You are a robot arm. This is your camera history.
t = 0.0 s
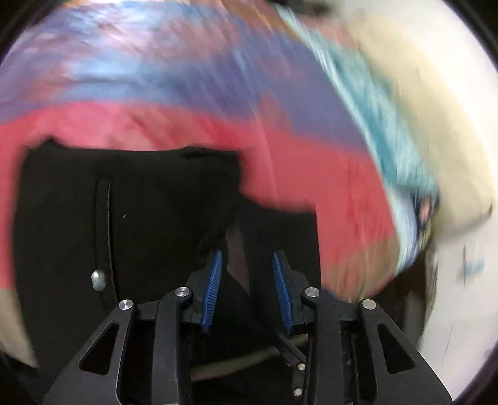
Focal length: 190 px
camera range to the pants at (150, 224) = 163 millimeters
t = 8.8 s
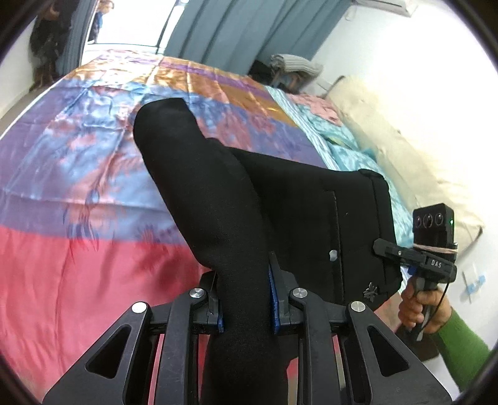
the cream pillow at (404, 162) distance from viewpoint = 861 millimeters
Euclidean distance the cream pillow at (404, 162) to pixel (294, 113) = 812 millimeters
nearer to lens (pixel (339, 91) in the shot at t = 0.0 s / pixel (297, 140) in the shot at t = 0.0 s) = pixel (297, 140) in the shot at t = 0.0 s
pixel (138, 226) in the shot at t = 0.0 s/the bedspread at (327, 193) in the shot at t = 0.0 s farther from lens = the bedspread at (327, 193) in the shot at t = 0.0 s
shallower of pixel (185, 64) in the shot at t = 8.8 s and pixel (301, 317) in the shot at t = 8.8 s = pixel (301, 317) in the shot at t = 8.8 s
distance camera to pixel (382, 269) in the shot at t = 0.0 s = 347 millimeters
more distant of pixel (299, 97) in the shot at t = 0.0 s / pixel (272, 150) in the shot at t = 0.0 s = pixel (299, 97) in the shot at t = 0.0 s
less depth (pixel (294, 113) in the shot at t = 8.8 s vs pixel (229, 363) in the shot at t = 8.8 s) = pixel (229, 363) in the shot at t = 8.8 s
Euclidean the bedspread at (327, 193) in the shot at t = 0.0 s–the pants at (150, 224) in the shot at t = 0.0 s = 279 millimeters
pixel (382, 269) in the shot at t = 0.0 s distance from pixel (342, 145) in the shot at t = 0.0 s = 312 millimeters
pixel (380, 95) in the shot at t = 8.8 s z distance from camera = 1006 millimeters
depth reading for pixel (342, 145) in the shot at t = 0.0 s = 405 millimeters
